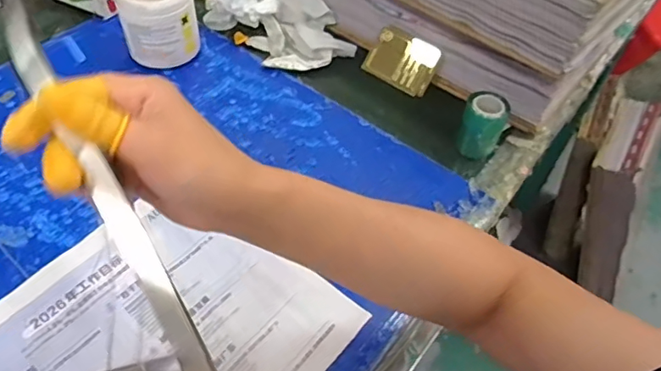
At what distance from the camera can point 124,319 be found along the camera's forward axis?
0.473 meters

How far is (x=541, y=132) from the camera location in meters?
0.660

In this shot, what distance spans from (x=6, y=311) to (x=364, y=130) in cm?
43.0

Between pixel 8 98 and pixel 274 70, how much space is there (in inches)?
13.25

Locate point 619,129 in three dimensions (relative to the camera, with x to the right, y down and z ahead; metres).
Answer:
(0.618, -0.119, 1.145)

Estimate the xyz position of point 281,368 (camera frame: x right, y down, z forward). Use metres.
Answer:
(-0.044, 0.163, 0.453)

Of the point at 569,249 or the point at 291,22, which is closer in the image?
the point at 291,22

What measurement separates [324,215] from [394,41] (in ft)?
1.508

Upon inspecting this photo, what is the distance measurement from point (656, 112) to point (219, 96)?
961mm

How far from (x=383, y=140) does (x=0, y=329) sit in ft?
1.475

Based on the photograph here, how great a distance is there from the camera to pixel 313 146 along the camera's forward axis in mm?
629

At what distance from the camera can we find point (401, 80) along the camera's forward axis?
70.0cm

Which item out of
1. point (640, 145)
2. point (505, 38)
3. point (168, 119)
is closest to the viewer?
point (168, 119)

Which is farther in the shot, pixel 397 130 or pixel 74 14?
pixel 74 14

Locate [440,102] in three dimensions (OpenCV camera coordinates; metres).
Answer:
(0.143, -0.109, 0.693)

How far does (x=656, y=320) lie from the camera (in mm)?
1400

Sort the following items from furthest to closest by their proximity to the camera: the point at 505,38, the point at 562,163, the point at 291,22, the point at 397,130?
the point at 562,163 > the point at 291,22 > the point at 397,130 > the point at 505,38

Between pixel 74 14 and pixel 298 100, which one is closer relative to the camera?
pixel 298 100

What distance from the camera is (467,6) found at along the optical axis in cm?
60.2

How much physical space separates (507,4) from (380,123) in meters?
0.192

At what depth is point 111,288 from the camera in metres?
0.491

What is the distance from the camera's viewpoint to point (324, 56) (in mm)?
706

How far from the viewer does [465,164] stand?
0.629m
